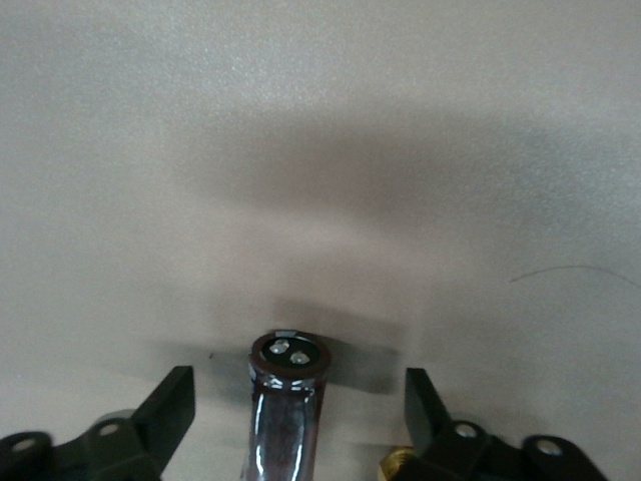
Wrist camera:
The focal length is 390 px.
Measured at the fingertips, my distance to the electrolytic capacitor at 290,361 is 3.4 cm.
